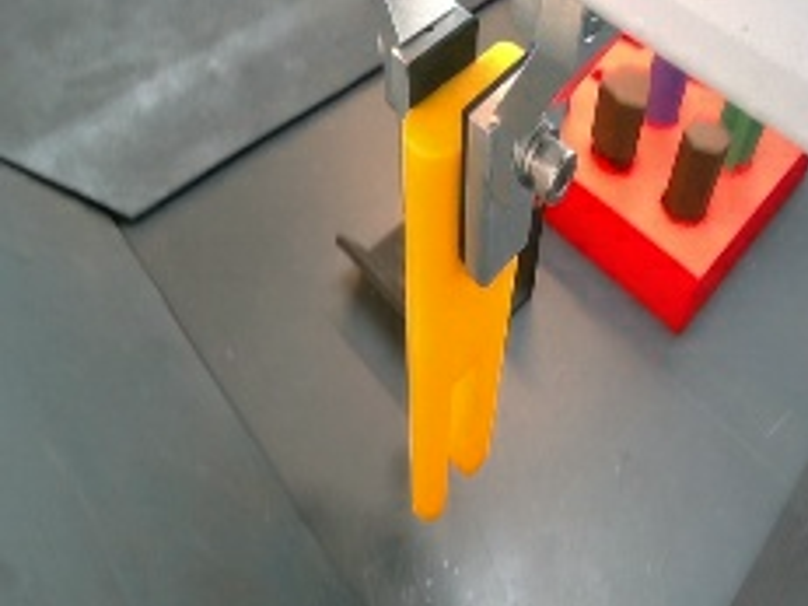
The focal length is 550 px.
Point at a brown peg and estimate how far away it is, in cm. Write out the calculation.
Location: (701, 152)
Endpoints: (677, 165), (713, 177)
Size in pixels = √((713 - 677)² + (177 - 165)²) = 38 px
Actual size ≈ 2.6 cm
Distance from the camera = focal length · actual size / size in pixels = 550 · 2.6 / 38 = 37.6 cm
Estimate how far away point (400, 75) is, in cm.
12.9
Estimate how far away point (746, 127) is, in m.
0.425
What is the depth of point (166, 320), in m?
0.419
